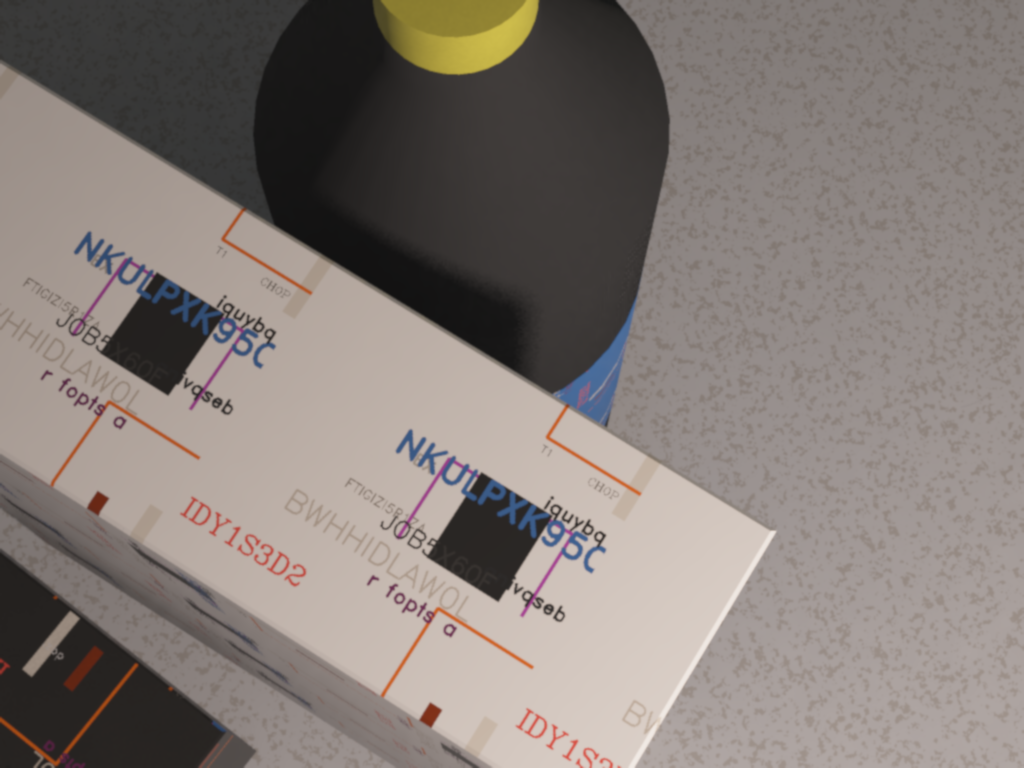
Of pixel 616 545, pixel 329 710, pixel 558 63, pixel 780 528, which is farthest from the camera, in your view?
pixel 780 528

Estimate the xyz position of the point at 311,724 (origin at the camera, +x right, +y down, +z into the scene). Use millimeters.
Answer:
(-62, 105, 626)

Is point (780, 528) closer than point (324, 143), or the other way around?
point (324, 143)

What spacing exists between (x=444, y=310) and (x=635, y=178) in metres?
0.048

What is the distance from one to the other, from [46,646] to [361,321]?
0.239 metres

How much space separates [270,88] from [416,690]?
0.466 ft

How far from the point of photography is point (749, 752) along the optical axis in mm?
625

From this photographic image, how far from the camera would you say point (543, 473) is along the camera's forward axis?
1.159 feet

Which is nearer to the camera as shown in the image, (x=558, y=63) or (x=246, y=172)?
(x=558, y=63)

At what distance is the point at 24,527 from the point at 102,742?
0.365ft

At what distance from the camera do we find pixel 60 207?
36.5cm

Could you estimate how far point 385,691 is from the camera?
34.4cm

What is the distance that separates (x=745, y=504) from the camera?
0.645m

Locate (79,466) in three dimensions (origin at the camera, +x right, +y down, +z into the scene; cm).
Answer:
(-7.5, 1.4, 35.3)

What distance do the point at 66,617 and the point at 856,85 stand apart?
0.314 m

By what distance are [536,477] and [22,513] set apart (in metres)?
0.229

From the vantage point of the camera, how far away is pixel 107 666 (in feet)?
1.831

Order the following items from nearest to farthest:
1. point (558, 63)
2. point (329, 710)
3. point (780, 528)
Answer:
1. point (558, 63)
2. point (329, 710)
3. point (780, 528)

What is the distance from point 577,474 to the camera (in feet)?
1.159

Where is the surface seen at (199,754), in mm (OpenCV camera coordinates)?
(-85, 101, 552)

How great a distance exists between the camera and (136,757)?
552mm

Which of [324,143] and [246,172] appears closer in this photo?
[324,143]

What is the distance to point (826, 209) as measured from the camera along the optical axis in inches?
26.37
